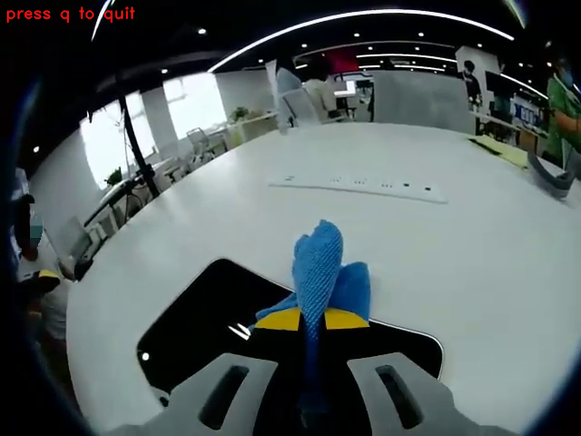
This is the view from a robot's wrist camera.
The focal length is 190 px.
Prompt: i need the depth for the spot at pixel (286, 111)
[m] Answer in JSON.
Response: {"value_m": 1.70}

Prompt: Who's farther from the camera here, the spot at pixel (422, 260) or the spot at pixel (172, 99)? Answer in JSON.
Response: {"value": "spot at pixel (172, 99)"}

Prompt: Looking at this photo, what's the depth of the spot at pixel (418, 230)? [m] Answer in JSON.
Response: {"value_m": 0.18}

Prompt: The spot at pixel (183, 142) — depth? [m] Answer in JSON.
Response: {"value_m": 3.60}

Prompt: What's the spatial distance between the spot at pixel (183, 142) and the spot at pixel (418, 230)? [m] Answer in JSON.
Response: {"value_m": 4.87}

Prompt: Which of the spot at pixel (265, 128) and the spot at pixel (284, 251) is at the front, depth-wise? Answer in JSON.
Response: {"value": "spot at pixel (284, 251)"}

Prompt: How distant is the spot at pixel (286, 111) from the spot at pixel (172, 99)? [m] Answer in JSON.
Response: {"value_m": 3.65}

